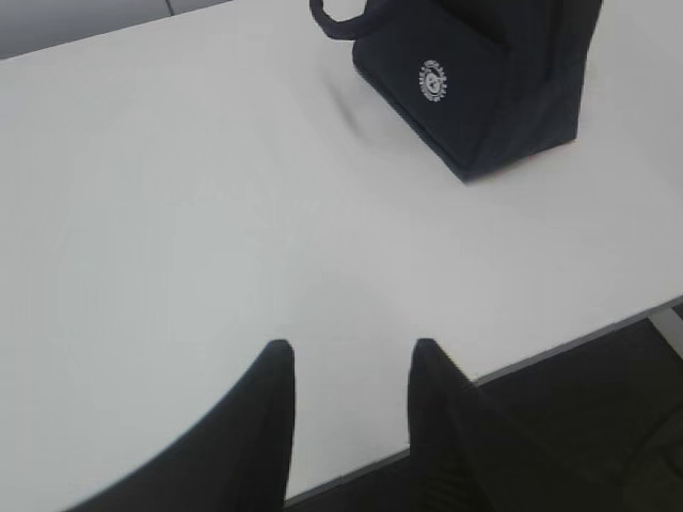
Along the gripper's pointing direction, the round white logo at <434, 81> lies ahead of the fingertips by 365 mm.
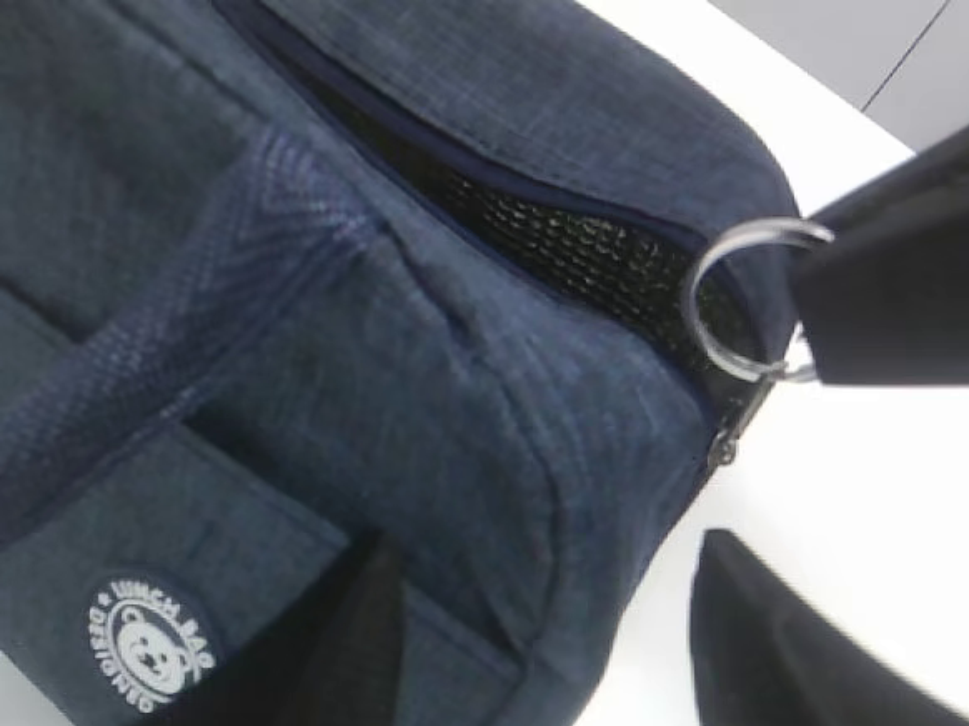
Along the gripper's pointing direction, the round white logo at <155, 640> lies ahead of the fingertips by 38 mm.
